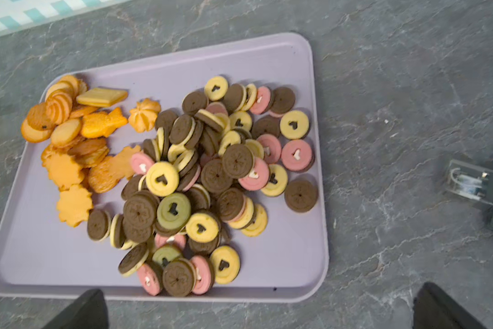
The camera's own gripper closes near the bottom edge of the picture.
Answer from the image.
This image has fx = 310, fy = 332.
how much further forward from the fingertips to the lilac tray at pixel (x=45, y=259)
18.9 centimeters

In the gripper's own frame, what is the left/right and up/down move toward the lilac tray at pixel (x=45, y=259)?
Left 24.0 centimeters / down 18.2 centimeters

